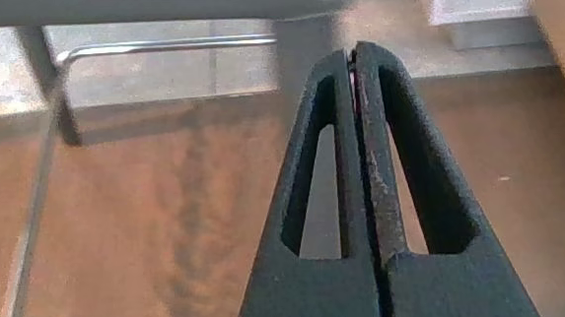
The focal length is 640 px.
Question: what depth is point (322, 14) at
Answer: about 330 mm

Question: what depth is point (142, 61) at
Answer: about 1094 mm

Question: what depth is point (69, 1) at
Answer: about 317 mm

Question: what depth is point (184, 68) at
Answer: about 1078 mm

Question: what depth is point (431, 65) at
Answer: about 1050 mm

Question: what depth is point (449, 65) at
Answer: about 1047 mm

